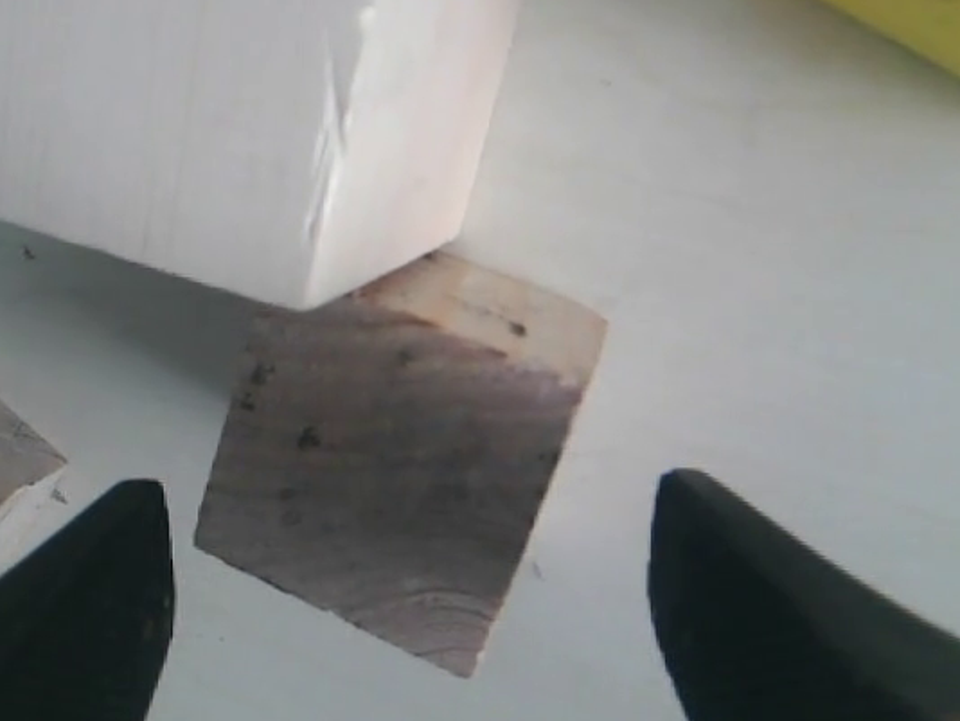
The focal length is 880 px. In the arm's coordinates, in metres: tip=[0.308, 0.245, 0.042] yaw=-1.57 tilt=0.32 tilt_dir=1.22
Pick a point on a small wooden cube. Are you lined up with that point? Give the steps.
Small wooden cube: at (400, 418)
Going straight down, the gripper lands at: (424, 516)
Error right in the image ≈ -0.005 m
Error up in the image ≈ 0.014 m
Image right, in the arm's axes = (cos(yaw), sin(yaw)) = (cos(-1.57), sin(-1.57)) = (0.001, -1.000)
Image up, in the arm's axes = (-sin(yaw), cos(yaw)) = (1.000, 0.001)
Move = error right × image right + error up × image up = -0.005 × (0.001, -1.000) + 0.014 × (1.000, 0.001) = (0.014, 0.005) m
New position = tip + move = (0.308, 0.245) + (0.014, 0.005) = (0.322, 0.250) m
Distance to move = √(0.014² + 0.005²) = 0.015 m
Lined up (within 0.02 m)? 0.015 < 0.02, so yes
